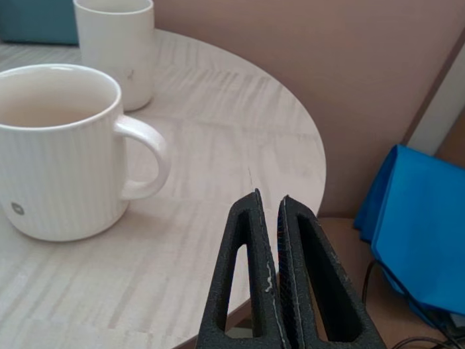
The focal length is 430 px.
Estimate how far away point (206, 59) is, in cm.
55.6
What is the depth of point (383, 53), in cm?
64.2
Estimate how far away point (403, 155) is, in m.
0.659
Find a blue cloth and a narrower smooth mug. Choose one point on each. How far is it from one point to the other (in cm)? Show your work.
Blue cloth: at (462, 234), depth ≈ 62.3 cm
Narrower smooth mug: at (58, 162), depth ≈ 24.8 cm
Gap across the image ≈ 43.5 cm
Depth gap = 62.3 − 24.8 = 37.5 cm
Total distance = √(gap across the image² + depth gap²) = √(43.5² + 37.5²) = 57.4 cm
